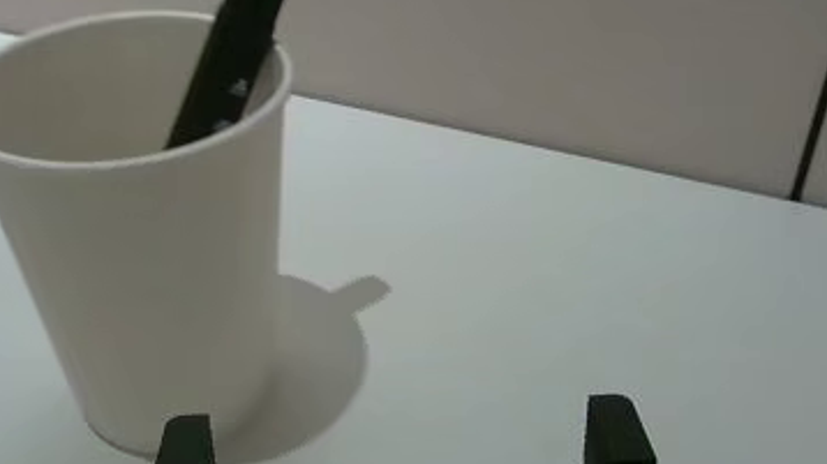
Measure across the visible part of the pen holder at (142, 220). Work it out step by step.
True size ~ 13.6 cm
Edge pixels: (85, 21), (260, 396)
Apparent size = sqrt((260 - 85)**2 + (396 - 21)**2) = 414 px
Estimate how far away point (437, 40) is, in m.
0.43
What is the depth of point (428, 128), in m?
0.45
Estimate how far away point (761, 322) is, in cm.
34.5
